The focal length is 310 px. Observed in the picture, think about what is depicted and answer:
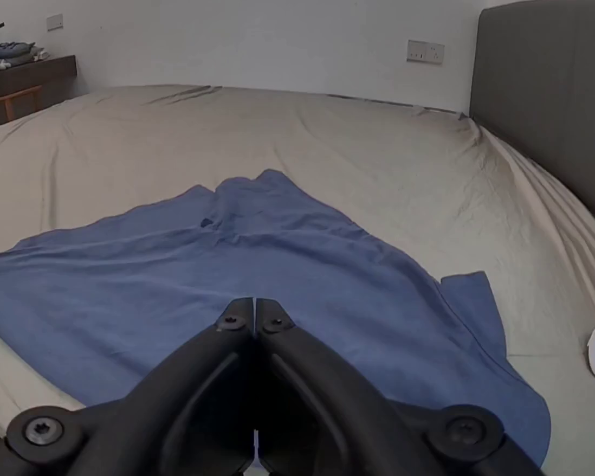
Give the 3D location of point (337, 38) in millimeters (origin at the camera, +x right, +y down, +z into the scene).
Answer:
(203, -863, 1160)

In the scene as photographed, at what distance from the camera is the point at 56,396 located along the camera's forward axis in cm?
20.2

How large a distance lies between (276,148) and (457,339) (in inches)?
22.75

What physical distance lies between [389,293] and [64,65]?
2.04 meters

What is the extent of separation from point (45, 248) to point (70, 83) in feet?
5.88

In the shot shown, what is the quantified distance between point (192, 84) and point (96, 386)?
1507 mm

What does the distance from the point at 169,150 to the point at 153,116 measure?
374 millimetres

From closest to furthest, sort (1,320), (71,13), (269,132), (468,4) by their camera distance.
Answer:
1. (1,320)
2. (269,132)
3. (468,4)
4. (71,13)

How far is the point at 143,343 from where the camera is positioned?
26.4 centimetres

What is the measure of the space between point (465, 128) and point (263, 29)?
973 mm

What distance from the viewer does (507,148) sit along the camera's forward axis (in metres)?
0.84

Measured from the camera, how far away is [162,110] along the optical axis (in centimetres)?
97.8

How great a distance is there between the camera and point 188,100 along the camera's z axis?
1.11 metres

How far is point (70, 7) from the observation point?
1.10 metres

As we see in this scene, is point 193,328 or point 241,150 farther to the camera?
point 241,150

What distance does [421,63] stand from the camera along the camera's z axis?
46.15 inches

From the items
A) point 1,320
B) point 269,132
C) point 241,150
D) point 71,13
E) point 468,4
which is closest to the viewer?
point 1,320

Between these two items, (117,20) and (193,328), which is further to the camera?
(117,20)

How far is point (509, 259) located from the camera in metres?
0.41

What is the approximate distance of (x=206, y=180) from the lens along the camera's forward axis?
0.56m

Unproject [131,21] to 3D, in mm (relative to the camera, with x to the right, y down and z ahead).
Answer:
(-864, -1114, 1167)

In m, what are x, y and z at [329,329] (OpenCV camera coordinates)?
(0.032, 0.089, 0.293)

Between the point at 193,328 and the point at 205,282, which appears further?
the point at 205,282
